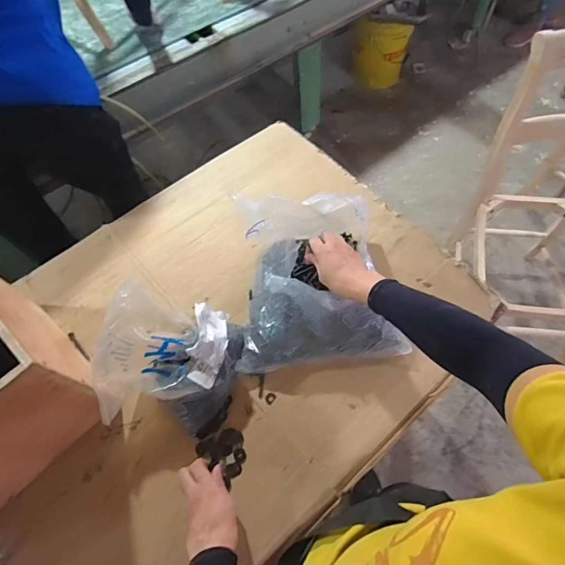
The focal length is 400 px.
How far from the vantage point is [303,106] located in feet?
5.96

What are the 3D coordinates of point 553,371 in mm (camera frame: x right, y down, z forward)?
(219, 72, 305)

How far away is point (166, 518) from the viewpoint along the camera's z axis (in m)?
0.61

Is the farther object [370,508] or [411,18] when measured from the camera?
[411,18]

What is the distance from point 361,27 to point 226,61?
1054mm

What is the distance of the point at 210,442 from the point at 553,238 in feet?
5.58

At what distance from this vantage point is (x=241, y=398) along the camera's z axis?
67.3 cm

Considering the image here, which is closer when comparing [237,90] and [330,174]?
[330,174]

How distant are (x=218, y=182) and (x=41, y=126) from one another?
1.308 feet

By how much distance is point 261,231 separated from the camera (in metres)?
0.64

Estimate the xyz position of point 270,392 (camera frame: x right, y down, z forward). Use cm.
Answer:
(-1.8, 18.4, 67.7)

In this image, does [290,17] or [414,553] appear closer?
[414,553]

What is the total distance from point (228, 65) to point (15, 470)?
53.85 inches

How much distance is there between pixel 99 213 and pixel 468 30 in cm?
230.2

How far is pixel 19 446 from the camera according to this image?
57.1cm

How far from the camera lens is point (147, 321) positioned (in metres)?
0.62

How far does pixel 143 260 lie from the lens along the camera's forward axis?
0.80 metres

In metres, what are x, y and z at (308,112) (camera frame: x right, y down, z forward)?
(0.129, -0.800, 1.860)

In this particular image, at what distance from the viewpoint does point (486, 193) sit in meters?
1.27

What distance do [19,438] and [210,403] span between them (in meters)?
0.25

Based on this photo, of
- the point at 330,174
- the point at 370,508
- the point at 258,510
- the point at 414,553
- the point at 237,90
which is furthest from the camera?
the point at 237,90

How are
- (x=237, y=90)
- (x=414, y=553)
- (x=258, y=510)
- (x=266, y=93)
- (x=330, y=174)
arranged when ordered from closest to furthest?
(x=414, y=553), (x=258, y=510), (x=330, y=174), (x=266, y=93), (x=237, y=90)

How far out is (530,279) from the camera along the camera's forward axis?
1521 millimetres
